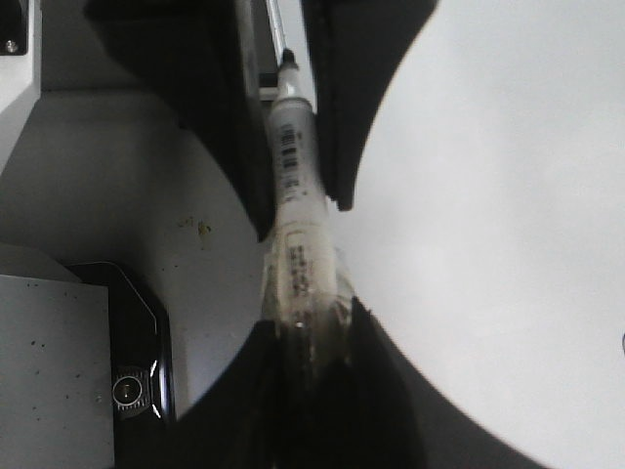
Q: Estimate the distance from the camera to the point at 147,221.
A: 111.9 centimeters
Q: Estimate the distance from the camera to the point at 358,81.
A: 10.5 centimeters
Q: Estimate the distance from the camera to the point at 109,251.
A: 107.7 centimeters
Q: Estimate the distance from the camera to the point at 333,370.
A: 9.2 centimeters
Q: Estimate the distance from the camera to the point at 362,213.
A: 43.2 centimeters
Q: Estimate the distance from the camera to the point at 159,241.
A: 110.8 centimeters
